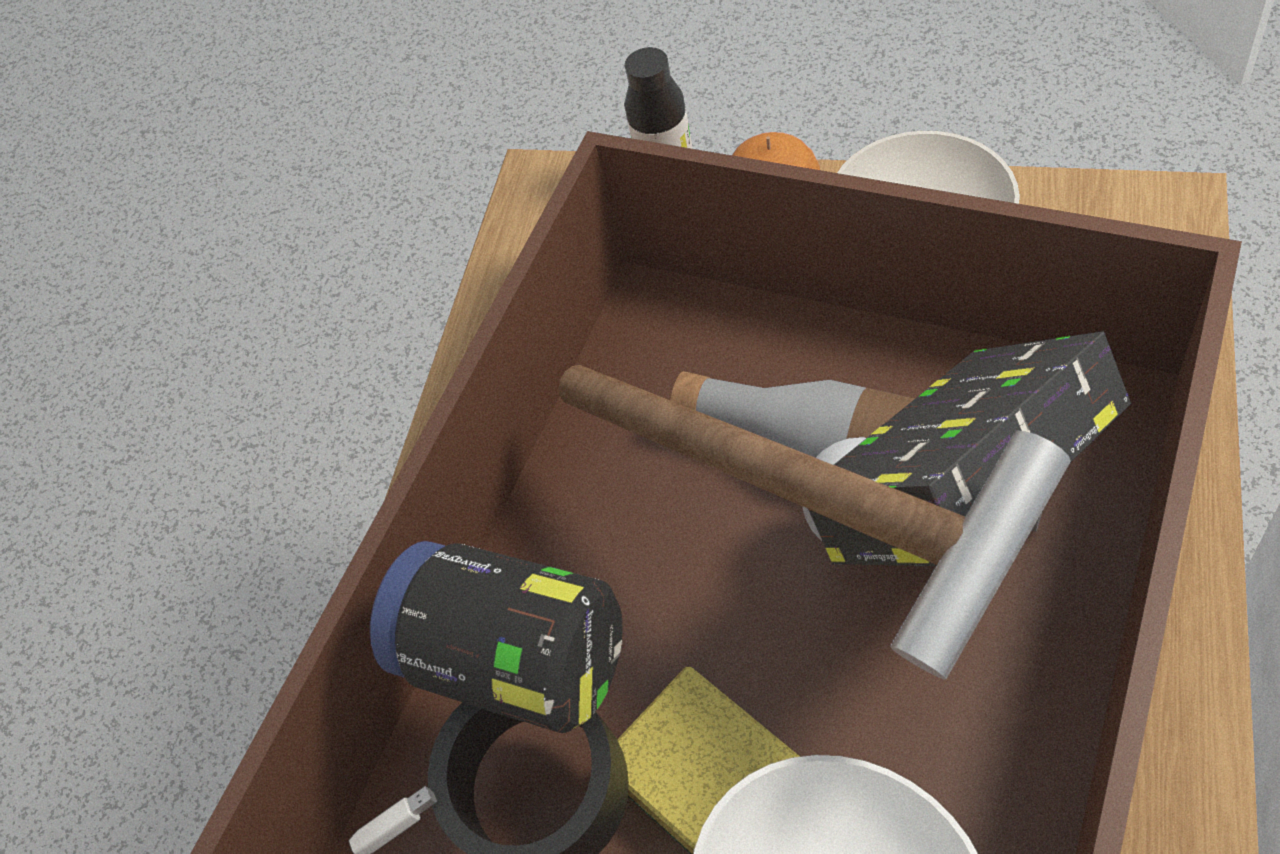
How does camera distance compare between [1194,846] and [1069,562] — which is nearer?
[1194,846]

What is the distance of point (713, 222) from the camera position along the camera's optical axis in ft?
2.793

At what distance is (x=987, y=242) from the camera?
0.769 meters

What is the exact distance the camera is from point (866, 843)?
60.5cm

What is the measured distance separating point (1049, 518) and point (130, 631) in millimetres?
1258

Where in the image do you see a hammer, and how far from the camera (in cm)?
[864,504], 59.0 cm

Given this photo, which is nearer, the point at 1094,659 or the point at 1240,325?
the point at 1094,659

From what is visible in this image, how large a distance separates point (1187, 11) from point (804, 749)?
5.175 ft

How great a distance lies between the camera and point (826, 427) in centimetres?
75.7

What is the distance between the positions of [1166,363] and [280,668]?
3.722 feet

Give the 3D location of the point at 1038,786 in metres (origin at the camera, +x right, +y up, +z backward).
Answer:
(0.211, -0.190, -0.680)

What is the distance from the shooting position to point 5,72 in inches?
91.38

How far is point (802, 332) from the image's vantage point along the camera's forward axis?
867 mm

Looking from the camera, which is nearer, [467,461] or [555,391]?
[467,461]

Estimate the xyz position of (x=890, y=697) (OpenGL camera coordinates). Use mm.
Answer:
(140, -152, -719)

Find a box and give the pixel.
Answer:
(977,429)

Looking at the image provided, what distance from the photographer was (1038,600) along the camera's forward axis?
0.736 metres

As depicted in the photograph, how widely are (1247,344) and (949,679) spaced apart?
3.563 feet

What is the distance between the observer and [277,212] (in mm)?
2008
